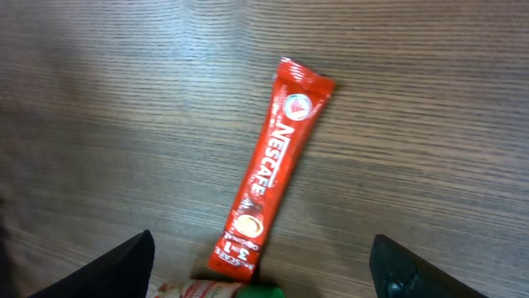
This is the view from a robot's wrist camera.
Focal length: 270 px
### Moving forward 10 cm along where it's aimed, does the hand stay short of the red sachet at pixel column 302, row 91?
no

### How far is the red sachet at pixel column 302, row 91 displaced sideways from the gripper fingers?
Probably 2.2 cm to the right.

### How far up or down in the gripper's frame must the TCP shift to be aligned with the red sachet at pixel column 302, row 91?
It's 3.7 cm up.

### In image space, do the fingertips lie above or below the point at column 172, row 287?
The fingertips appear above the point at column 172, row 287 in the camera image.

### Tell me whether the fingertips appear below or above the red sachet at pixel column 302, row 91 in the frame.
The fingertips appear below the red sachet at pixel column 302, row 91 in the frame.

